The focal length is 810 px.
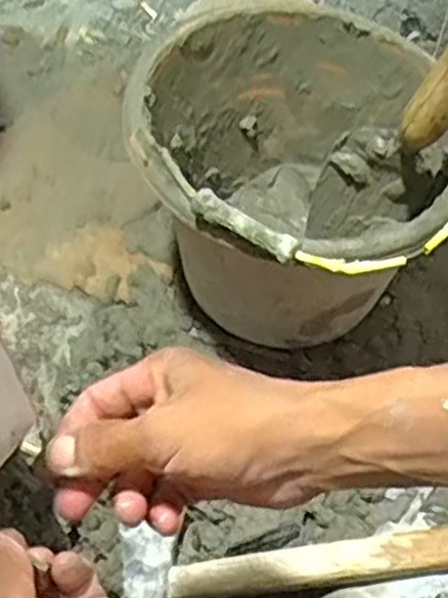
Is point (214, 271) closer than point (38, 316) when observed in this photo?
Yes

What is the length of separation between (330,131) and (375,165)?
0.403ft

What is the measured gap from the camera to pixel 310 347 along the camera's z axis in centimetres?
76.3

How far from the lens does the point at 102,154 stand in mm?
904

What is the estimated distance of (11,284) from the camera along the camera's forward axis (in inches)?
30.51

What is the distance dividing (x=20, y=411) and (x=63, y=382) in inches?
14.00

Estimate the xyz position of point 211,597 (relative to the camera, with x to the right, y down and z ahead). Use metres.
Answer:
(-0.010, 0.225, 0.600)

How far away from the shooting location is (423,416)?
34.1cm

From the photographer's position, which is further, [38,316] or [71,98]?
[71,98]

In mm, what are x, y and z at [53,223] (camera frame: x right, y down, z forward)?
(-167, -73, 829)

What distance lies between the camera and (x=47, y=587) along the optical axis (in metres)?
0.364

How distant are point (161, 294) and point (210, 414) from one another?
0.442 m

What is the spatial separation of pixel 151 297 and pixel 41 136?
25.7 cm

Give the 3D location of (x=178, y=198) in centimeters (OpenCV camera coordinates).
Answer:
(-3.2, -7.0, 58.9)

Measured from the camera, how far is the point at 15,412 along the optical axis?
0.381m

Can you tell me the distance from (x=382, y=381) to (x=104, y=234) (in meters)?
0.515

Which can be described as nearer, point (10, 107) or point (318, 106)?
point (318, 106)

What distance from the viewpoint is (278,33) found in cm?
75.8

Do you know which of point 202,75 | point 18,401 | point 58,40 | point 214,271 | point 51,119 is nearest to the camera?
point 18,401

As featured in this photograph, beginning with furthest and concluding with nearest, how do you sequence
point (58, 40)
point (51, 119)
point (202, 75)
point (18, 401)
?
point (58, 40)
point (51, 119)
point (202, 75)
point (18, 401)

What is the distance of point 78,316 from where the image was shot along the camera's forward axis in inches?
30.09

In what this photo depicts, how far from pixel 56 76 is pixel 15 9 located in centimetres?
14.6

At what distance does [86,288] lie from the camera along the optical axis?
2.630 feet
